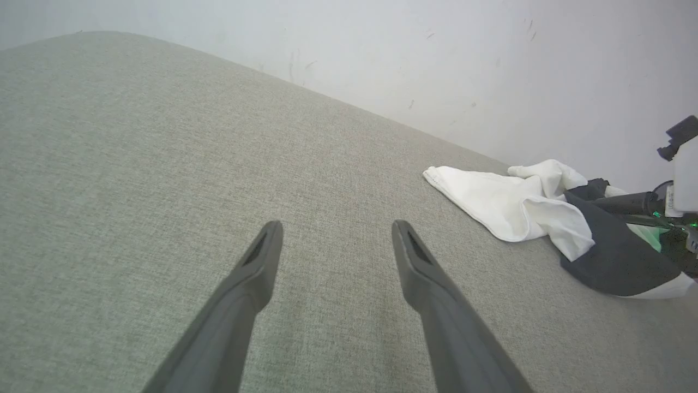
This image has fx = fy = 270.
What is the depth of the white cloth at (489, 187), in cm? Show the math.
Physical span: about 15.1 cm
Edge pixels: (427, 169), (583, 216)
Span in pixels = sqrt((583 - 427)^2 + (216 - 169)^2) = 163 px
Distance from the camera = focal length * physical span / span in pixels = 270 * 15.1 / 163 = 25.0 cm
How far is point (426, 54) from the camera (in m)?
0.512
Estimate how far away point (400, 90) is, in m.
0.559
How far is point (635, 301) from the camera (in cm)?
26.0
